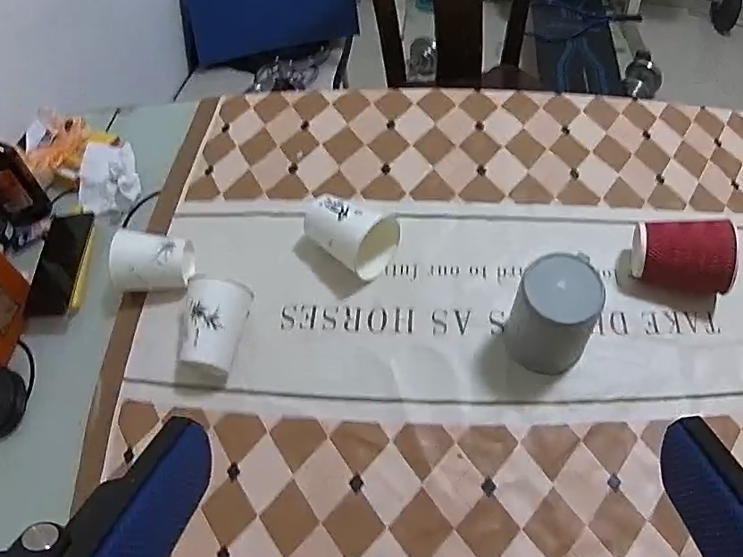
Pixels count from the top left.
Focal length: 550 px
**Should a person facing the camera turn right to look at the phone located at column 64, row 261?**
yes

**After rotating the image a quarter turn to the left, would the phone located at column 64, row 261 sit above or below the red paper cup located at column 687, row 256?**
below

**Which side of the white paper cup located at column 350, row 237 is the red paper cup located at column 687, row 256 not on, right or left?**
left

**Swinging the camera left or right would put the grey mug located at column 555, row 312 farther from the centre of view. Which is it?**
left

